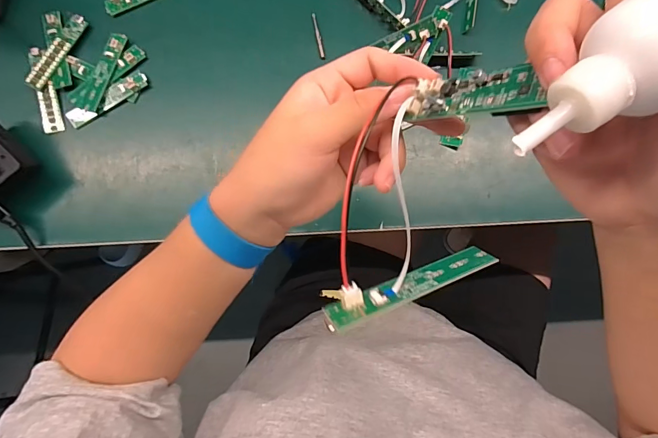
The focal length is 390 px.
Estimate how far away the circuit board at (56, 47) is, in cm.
38.6
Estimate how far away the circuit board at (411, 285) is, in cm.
17.3
